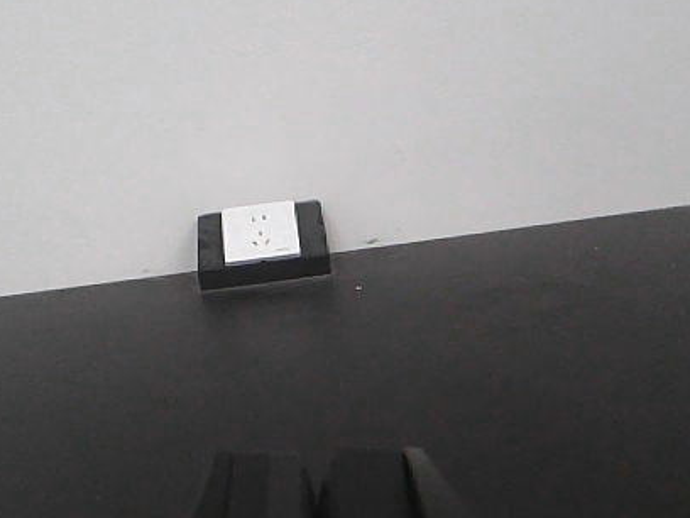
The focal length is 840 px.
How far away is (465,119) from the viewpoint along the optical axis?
0.98 metres

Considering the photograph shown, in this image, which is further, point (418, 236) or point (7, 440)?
point (418, 236)

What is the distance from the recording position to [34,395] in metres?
0.66

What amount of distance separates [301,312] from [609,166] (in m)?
0.46

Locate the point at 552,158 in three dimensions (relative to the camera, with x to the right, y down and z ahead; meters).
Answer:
(0.245, -0.119, 1.009)

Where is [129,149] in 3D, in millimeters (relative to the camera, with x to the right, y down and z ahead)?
(-247, -125, 954)

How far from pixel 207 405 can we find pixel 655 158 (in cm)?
66.6

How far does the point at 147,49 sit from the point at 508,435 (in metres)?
0.61

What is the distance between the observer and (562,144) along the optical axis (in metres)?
1.00

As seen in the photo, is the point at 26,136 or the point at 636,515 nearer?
the point at 636,515

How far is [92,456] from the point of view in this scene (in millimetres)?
556

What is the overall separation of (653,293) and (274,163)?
44.3cm

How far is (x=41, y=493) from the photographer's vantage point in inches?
20.32

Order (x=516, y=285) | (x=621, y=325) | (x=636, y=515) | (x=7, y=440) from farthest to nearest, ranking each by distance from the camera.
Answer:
1. (x=516, y=285)
2. (x=621, y=325)
3. (x=7, y=440)
4. (x=636, y=515)

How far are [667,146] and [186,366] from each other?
651mm

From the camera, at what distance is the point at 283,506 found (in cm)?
9.9

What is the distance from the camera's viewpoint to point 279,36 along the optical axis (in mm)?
936

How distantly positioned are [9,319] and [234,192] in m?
0.29

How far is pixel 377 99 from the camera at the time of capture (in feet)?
3.17

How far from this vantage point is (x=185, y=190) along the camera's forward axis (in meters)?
0.97

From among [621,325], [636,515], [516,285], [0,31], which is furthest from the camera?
[0,31]

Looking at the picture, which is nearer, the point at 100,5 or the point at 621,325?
the point at 621,325

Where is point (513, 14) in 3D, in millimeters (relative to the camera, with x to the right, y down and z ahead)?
(187, -273, 956)
